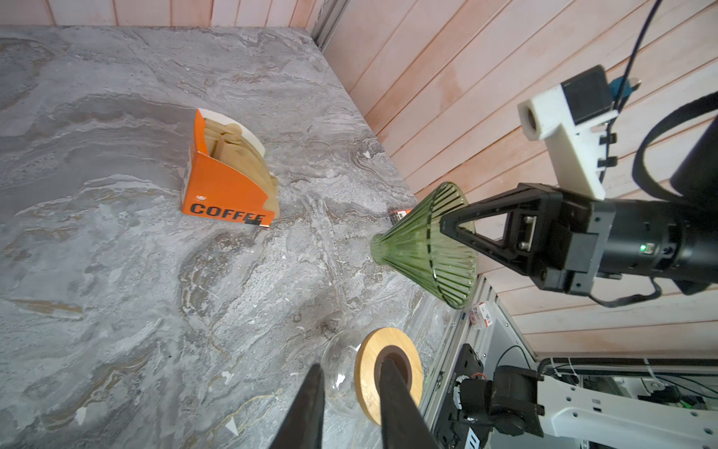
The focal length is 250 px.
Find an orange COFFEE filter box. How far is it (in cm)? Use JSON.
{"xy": [230, 184], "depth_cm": 28.0}
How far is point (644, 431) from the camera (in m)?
0.318
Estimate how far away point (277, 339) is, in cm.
33.9
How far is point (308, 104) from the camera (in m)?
0.520
